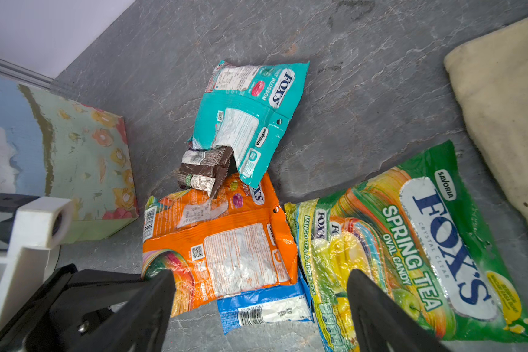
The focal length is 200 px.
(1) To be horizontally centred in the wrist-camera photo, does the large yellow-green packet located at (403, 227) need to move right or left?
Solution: Left.
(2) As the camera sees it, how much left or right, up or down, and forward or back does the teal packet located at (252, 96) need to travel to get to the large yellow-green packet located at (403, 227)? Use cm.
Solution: 12.0 centimeters right, 11.4 centimeters down and 5.9 centimeters back.
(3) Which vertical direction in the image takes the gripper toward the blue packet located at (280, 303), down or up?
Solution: Down.
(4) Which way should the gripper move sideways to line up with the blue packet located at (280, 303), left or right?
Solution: Right.
